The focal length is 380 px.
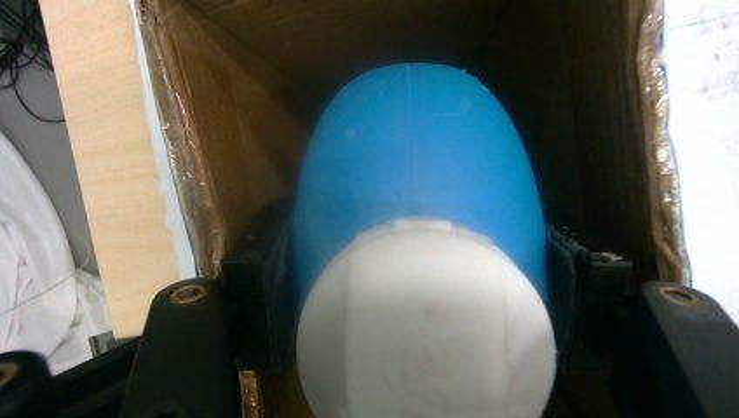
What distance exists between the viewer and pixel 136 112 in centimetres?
28.0

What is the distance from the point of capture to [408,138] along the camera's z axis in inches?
3.11

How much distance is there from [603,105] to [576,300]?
4.5cm

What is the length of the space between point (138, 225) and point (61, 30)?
16.0 cm

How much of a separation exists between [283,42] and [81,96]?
10.81 inches

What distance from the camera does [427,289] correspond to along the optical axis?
0.197ft

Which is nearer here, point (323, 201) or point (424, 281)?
point (424, 281)

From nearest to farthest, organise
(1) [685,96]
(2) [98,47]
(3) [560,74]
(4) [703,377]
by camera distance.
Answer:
(4) [703,377]
(3) [560,74]
(1) [685,96]
(2) [98,47]

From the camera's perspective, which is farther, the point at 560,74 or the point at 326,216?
the point at 560,74

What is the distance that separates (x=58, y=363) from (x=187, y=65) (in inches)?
51.68

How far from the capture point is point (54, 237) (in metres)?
1.022

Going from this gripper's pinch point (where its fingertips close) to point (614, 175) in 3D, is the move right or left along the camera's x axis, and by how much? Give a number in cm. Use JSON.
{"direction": "right", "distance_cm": 3.8}

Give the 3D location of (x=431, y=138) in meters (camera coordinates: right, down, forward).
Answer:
(0.013, -0.015, 0.079)

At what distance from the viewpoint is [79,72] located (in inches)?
11.28

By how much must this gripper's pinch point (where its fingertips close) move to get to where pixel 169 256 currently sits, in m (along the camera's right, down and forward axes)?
(-0.161, 0.029, 0.172)

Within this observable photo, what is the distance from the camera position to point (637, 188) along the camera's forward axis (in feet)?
0.224

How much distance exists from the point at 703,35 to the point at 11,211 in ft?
4.589

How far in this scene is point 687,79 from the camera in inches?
8.35

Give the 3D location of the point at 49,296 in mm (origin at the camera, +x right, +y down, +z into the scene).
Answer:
(-849, 232, 994)

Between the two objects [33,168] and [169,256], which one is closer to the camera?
[169,256]

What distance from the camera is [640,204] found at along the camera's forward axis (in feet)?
0.217

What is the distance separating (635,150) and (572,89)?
0.088 feet

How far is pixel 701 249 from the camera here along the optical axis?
0.217m

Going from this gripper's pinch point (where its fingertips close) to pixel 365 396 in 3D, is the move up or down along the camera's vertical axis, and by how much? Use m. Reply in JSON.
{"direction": "down", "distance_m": 0.021}

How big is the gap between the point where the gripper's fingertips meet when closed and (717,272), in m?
0.219

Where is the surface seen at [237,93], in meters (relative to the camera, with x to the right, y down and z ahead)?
(-0.040, -0.035, 0.113)

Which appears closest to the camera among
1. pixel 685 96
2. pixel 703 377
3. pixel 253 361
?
pixel 703 377
